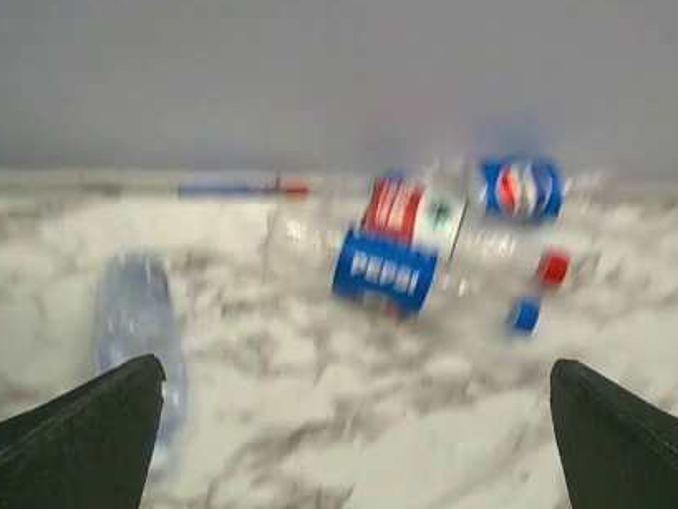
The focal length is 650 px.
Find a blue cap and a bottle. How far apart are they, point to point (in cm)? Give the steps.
Blue cap: pixel (524, 312), depth ≈ 53.3 cm
Bottle: pixel (385, 274), depth ≈ 51.8 cm
Offset in the image plane ≈ 11.8 cm
Depth offset = 53.3 − 51.8 = 1.5 cm
Straight-line distance = √(offset in the image plane² + depth offset²) = √(11.8² + 1.5²) = 11.9 cm
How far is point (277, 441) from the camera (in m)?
0.475
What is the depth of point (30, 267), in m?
0.521
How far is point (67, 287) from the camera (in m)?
0.517
